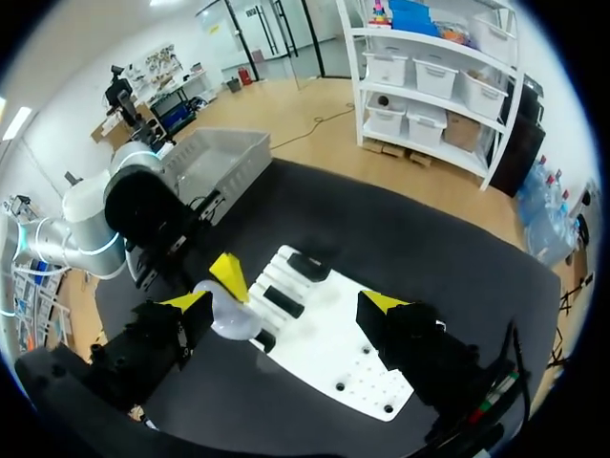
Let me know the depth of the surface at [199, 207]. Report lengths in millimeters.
181 millimeters.

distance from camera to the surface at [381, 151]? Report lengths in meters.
1.510 meters.

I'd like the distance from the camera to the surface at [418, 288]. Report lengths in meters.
0.261 meters.

